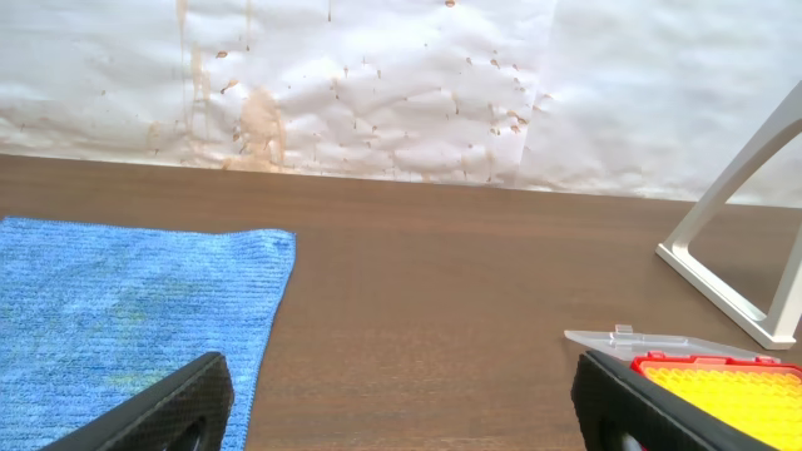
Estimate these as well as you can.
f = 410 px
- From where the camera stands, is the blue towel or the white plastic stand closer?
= blue towel
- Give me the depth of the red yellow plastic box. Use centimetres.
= 25.5
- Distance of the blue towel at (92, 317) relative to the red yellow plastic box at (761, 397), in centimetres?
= 47.6
